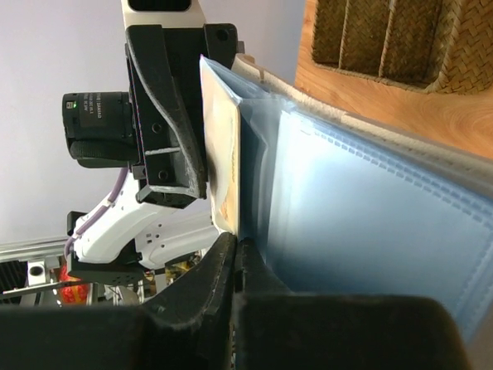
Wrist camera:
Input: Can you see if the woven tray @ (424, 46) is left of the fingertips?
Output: No.
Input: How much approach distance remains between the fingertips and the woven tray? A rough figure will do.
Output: 28cm.
